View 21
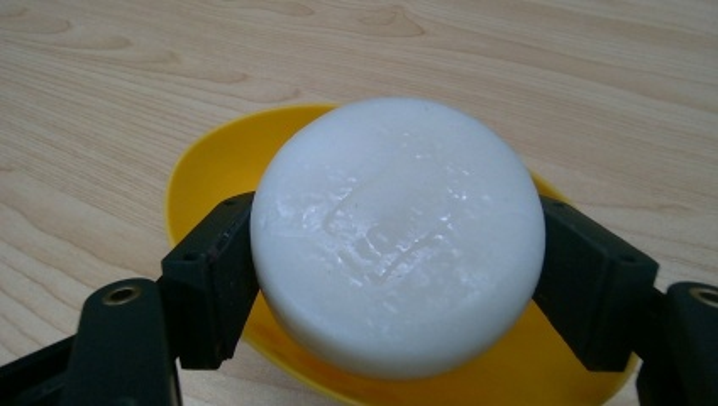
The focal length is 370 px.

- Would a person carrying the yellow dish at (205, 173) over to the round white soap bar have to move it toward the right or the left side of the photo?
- Right.
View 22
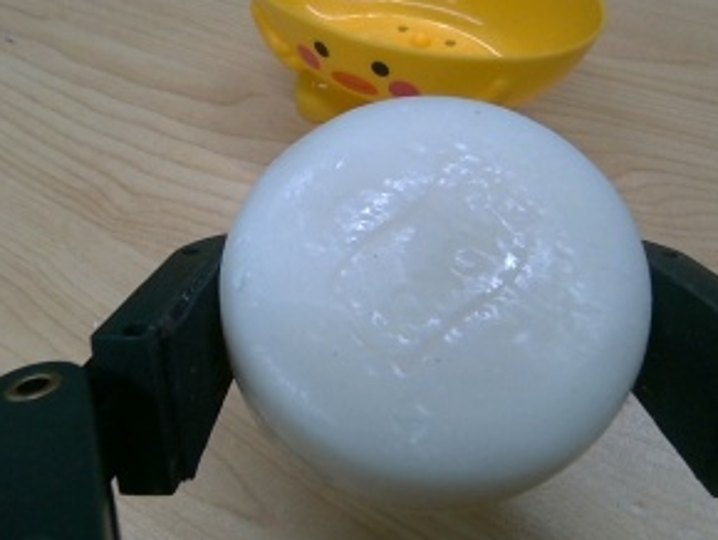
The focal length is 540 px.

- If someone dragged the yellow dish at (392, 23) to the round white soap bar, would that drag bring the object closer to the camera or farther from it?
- Closer.
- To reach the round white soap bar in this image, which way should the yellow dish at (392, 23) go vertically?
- Down.
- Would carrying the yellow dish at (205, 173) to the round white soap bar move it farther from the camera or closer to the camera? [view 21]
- Closer.
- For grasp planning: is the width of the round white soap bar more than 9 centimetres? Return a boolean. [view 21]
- False
